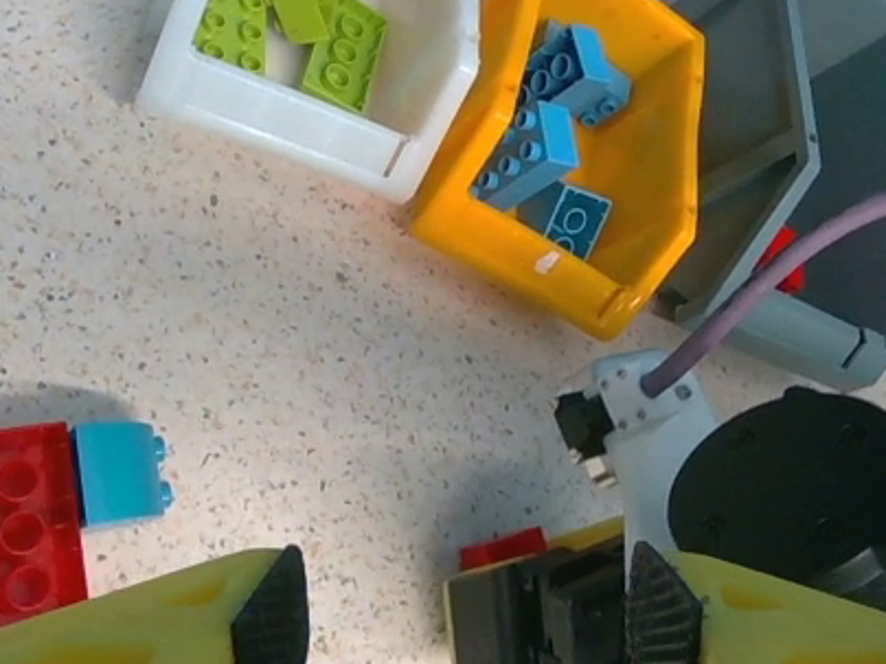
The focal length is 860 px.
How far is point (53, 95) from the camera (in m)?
0.33
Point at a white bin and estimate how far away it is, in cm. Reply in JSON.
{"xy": [196, 64], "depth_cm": 31.7}
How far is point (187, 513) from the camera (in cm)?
30.4
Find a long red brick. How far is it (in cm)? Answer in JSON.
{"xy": [16, 520], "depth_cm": 25.4}
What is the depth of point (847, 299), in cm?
53.6
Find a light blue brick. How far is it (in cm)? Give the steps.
Position in the image: (119, 474)
Edge pixels: (118, 420), (128, 523)
Apparent size = √((128 - 118)² + (523 - 420)²) = 103 px
Physical size ≈ 3.2 cm
Distance from the camera = focal length · physical size / apparent size = 860 · 3.2 / 103 = 26.7 cm
